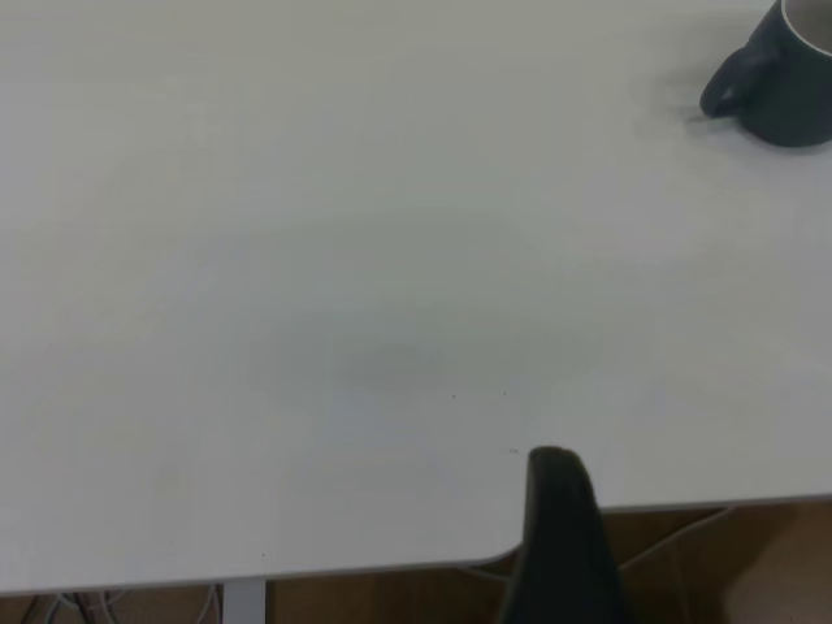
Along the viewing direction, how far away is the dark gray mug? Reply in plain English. Roughly 52.1 centimeters.
